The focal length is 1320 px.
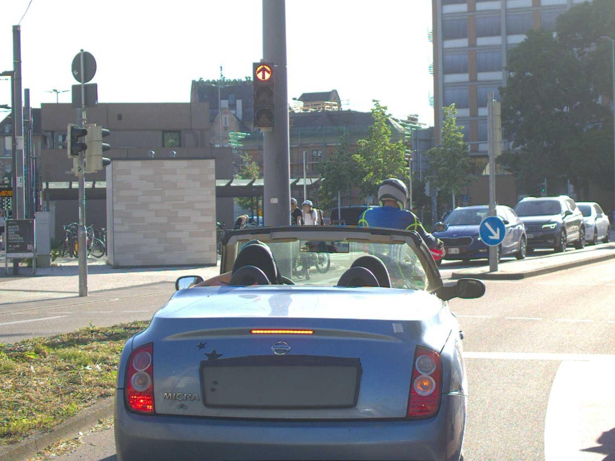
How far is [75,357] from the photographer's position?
11691 millimetres

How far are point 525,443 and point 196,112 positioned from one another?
65.0 meters

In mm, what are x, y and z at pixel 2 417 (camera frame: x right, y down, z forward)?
(-2014, 1224, 8710)

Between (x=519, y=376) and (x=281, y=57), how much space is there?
6.12 m

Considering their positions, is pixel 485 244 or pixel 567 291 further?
pixel 485 244

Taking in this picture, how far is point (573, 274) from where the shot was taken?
27312 millimetres

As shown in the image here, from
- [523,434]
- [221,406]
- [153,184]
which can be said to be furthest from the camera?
[153,184]

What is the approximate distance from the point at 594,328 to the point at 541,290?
666 centimetres

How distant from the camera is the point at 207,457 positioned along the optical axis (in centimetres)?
573

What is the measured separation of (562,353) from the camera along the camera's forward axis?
13.6 m

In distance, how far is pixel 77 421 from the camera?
8.70 m

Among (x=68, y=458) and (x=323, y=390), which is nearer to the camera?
(x=323, y=390)

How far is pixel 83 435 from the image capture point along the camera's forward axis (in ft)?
28.0

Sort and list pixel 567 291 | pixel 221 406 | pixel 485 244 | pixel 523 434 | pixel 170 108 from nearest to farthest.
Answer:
pixel 221 406, pixel 523 434, pixel 567 291, pixel 485 244, pixel 170 108

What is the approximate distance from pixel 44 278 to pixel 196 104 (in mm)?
44772

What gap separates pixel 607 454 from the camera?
8.24 meters

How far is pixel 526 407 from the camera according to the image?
10.1 metres

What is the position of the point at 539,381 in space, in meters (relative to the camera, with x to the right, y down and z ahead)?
(2.03, 1.32, 11.52)

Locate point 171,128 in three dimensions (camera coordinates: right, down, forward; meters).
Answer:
(-7.48, -5.57, 72.43)

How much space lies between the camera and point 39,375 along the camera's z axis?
10719mm

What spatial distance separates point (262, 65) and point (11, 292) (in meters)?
10.9

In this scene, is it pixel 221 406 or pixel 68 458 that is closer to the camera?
pixel 221 406

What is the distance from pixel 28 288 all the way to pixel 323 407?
21.2m
